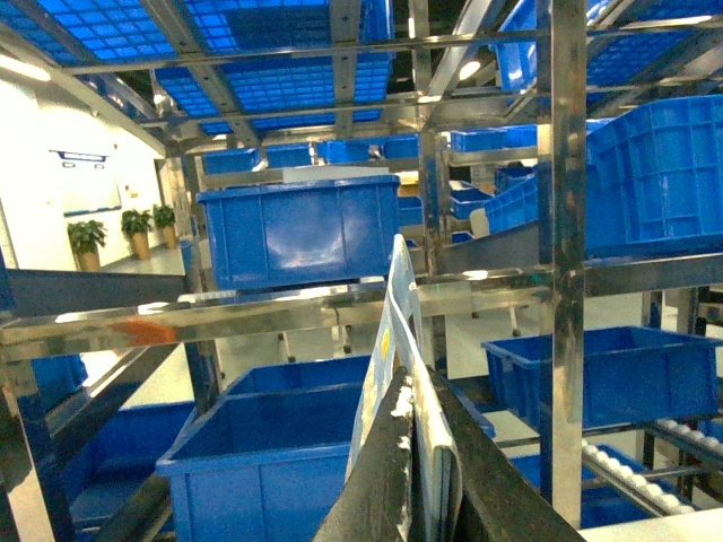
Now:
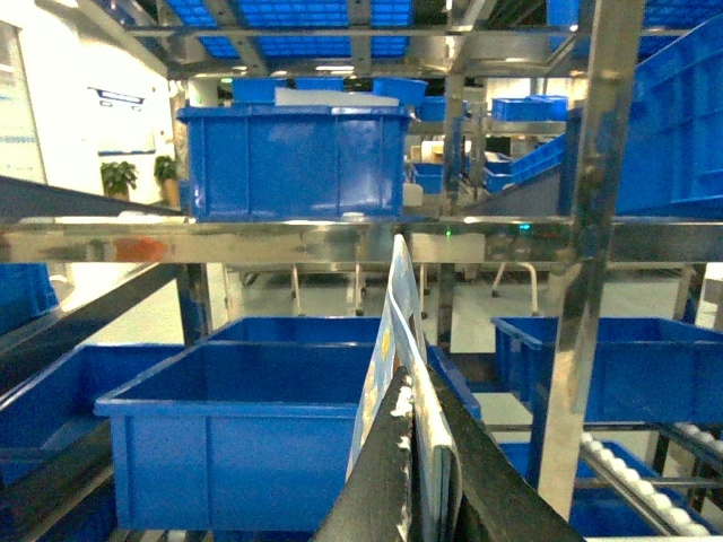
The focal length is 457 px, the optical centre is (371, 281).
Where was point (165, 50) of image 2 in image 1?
[164, 132]
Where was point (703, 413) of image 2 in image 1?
[678, 408]
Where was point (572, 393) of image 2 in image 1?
[568, 405]
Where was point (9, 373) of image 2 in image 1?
[66, 447]
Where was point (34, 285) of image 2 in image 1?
[69, 362]
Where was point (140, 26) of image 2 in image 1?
[150, 119]
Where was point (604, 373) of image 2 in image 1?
[590, 382]
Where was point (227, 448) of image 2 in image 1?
[279, 491]
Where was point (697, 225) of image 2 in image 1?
[648, 262]
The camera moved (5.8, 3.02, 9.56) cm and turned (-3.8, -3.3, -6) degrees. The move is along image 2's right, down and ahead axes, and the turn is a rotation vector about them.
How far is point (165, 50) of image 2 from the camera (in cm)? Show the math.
In image 1: (164, 132)
Lens distortion: small
Corrected for the turn = (164, 132) rotated by (3.8, 3.3, 6) degrees = (208, 82)
Shift in x = 208 - 165 = 43 px
Pixels from centre = 208 - 371 = -163 px
Depth = (focal length · move right - pixels from centre · move ahead) / shift = (457 · 5.8 - (-163) · 9.56) / 43 = (2650.6 - (-1558.28)) / 43 = 4208.88 / 43 = 97.9 cm
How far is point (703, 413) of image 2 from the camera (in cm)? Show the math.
In image 1: (678, 408)
Lens distortion: small
Corrected for the turn = (678, 408) rotated by (3.8, 3.3, 6) degrees = (697, 414)
Shift in x = 697 - 703 = -6 px, too small to triangulate
Estimated depth ≈ 93.5 cm
